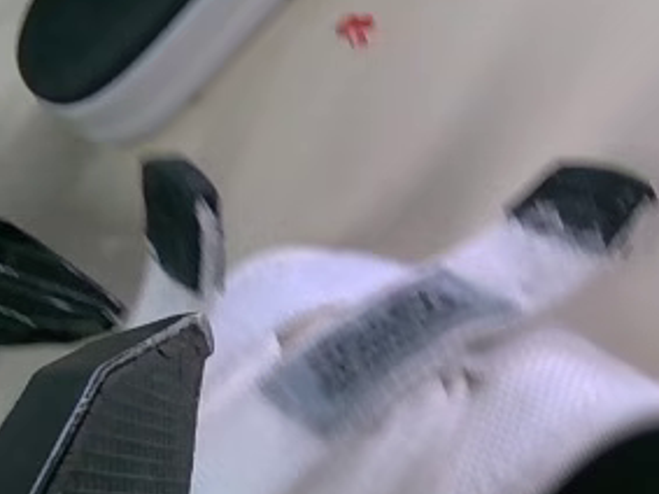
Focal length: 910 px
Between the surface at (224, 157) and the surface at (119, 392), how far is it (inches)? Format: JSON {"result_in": 7.2}
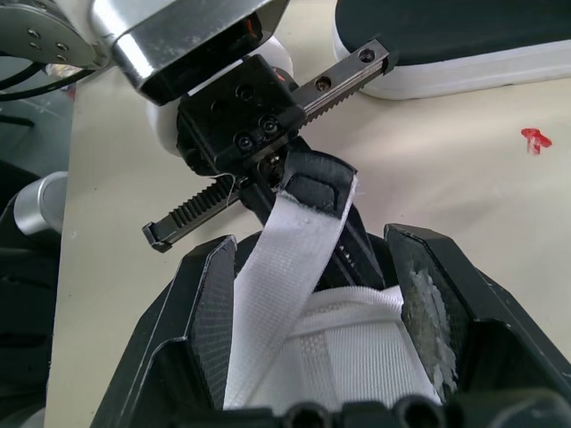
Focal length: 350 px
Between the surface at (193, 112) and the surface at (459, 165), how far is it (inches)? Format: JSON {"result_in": 4.5}
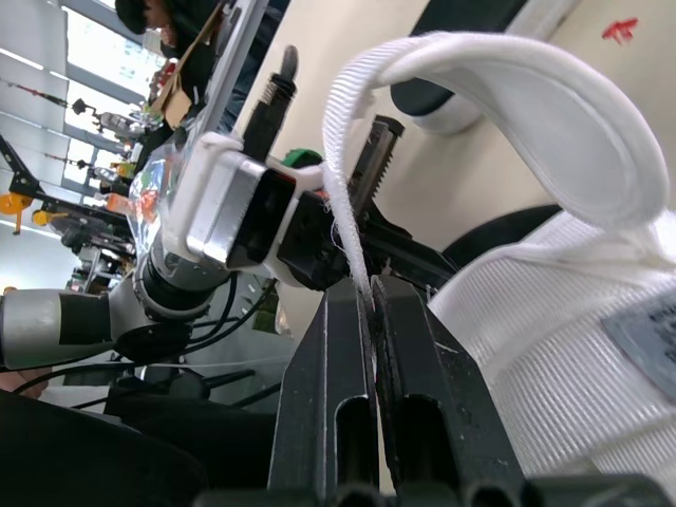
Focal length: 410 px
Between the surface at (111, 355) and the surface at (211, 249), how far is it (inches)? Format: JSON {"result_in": 11.7}
